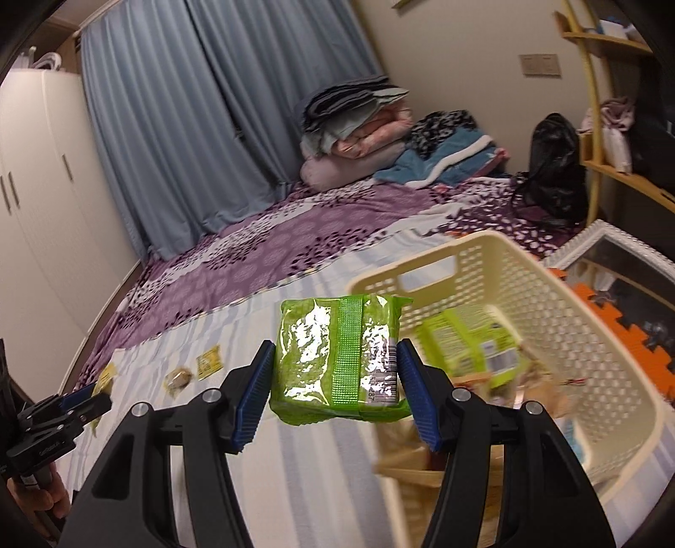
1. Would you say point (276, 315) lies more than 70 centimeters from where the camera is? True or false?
false
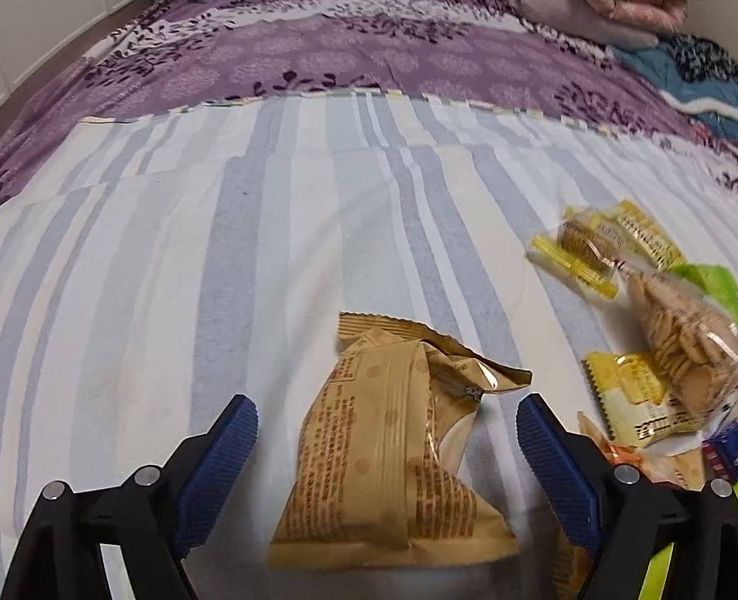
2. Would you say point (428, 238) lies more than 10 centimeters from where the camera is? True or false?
true
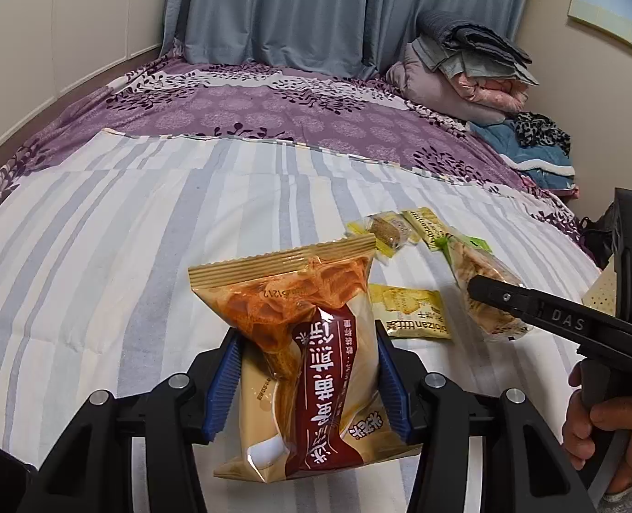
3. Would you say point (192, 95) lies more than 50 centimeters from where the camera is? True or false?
true
